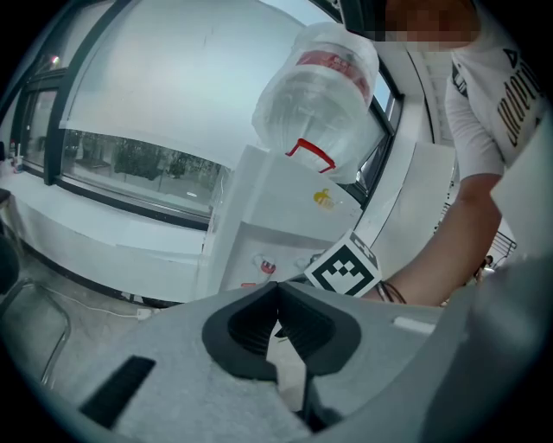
farther from camera: the surface at (322,264) than the surface at (359,108)?
Nope
For the surface at (308,218) and the surface at (282,183), which is farther from the camera?
surface at (308,218)
Which one's nearer, the surface at (312,112) or the surface at (278,299)?
surface at (278,299)
Work out how far the surface at (305,136) is from the camera's viewpoint. I need it in centimetres. Leave out the unit.
23.0
